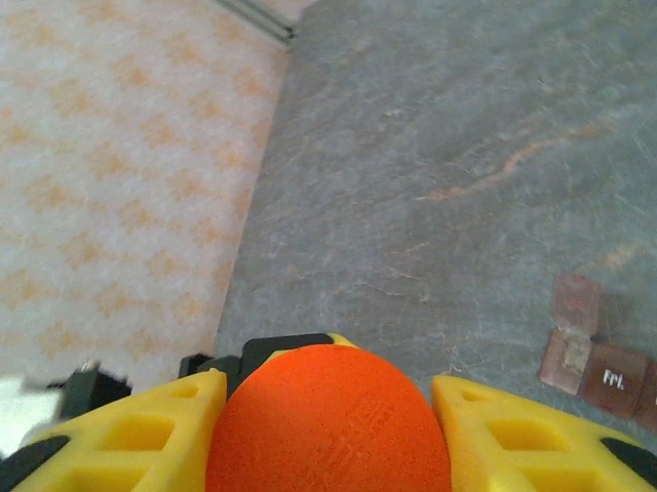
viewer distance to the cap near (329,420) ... 0.08 m.
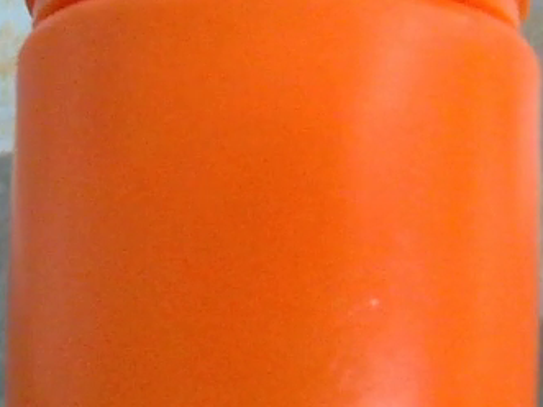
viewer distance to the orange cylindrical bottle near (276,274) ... 0.05 m.
